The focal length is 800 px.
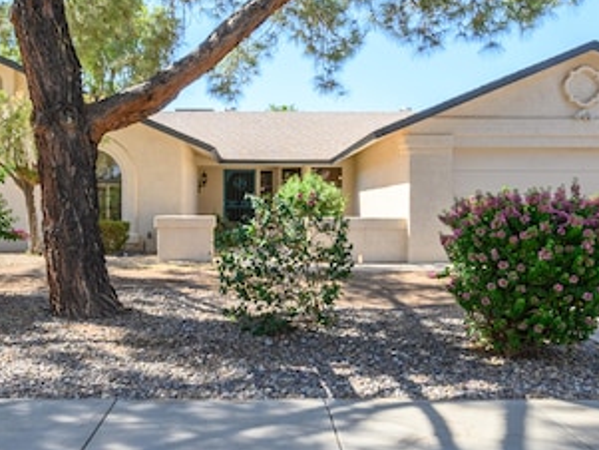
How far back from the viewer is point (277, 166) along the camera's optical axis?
1030 inches

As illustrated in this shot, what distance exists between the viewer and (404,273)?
1488 centimetres

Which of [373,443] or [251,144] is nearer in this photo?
[373,443]

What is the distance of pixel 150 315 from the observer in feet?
32.4

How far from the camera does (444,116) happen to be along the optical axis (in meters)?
16.1

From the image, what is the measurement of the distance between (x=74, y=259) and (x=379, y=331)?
3.45m

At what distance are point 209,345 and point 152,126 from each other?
47.0ft

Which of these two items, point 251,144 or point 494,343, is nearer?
point 494,343

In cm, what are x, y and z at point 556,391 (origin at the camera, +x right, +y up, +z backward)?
(209, -137, -641)

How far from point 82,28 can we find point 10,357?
21.7 feet

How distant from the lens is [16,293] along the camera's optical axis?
38.9 ft

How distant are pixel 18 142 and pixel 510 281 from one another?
570 inches

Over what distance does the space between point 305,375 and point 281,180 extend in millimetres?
20117

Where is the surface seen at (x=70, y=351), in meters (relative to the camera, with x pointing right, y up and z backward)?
(-2.08, -1.16, -7.97)

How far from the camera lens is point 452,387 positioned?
662cm

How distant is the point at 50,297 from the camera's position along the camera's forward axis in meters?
9.63

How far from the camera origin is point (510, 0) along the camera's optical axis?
10168 millimetres

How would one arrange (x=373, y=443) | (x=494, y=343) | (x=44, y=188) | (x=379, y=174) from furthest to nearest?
(x=379, y=174) → (x=44, y=188) → (x=494, y=343) → (x=373, y=443)

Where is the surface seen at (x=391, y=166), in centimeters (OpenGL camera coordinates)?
(217, 139, -1890)

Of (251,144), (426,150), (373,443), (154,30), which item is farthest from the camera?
(251,144)

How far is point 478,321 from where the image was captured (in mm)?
7596

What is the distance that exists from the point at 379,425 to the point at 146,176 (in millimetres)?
17518
